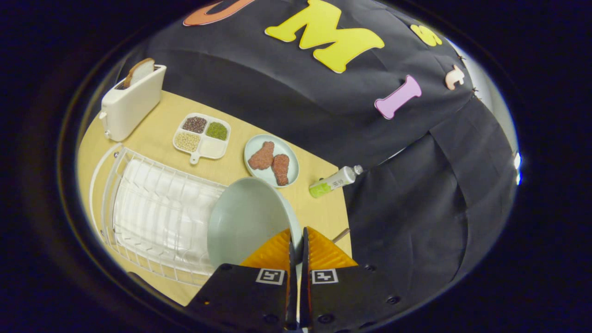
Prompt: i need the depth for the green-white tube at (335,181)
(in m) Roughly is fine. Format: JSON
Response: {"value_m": 0.46}

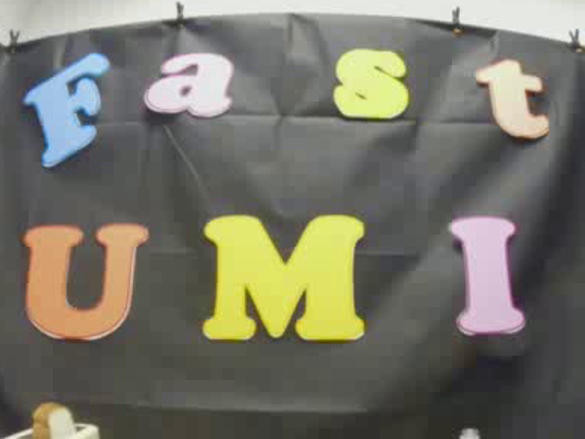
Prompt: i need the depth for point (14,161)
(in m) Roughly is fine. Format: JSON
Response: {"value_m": 1.09}

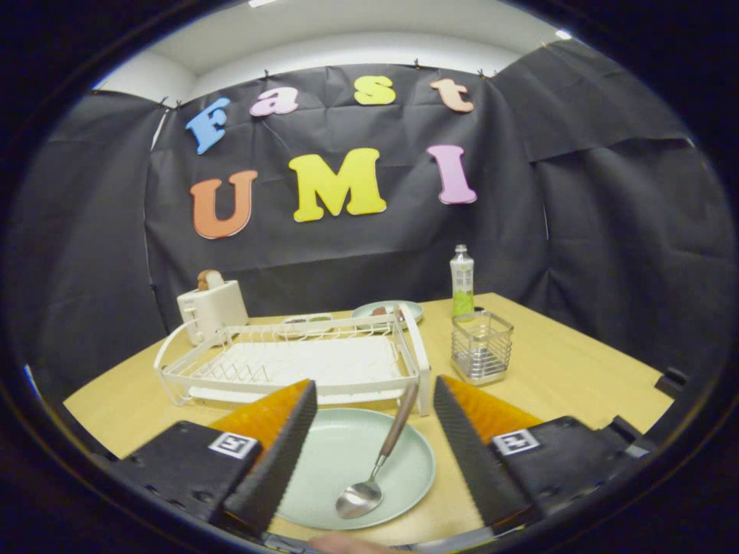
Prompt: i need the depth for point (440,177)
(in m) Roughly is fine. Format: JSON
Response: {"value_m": 0.85}

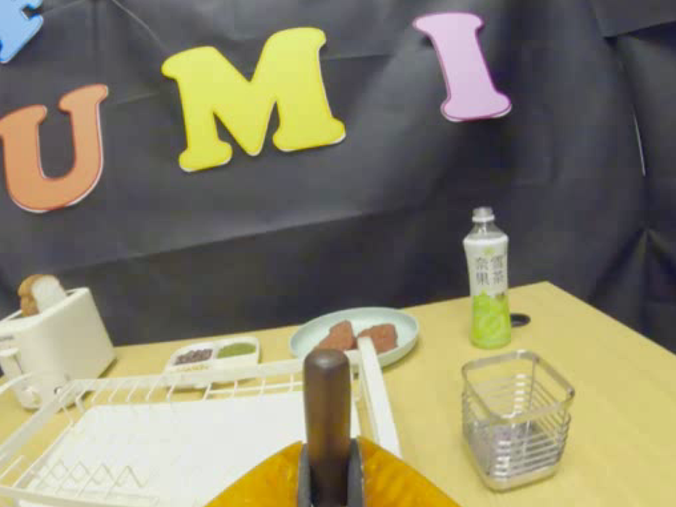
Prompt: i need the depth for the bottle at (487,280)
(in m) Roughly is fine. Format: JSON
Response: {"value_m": 0.54}

